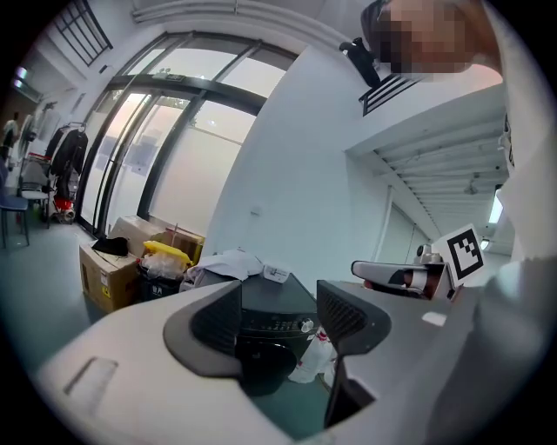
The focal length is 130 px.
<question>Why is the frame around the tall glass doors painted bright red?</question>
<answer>The frame around the glass doors isn't red; it is dark, close to black.</answer>
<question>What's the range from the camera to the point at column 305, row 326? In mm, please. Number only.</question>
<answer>437</answer>
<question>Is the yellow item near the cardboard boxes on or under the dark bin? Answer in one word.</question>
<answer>On</answer>
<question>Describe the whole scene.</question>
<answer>This is a wide fisheye view of a bright indoor room with pale walls and tall glazing on the left. Cardboard boxes and other belongings sit by the wall, and clothes hang at the far left. Two dark gripper jaws fill the lower middle, and part of a person with a blurred face is at the upper right.</answer>
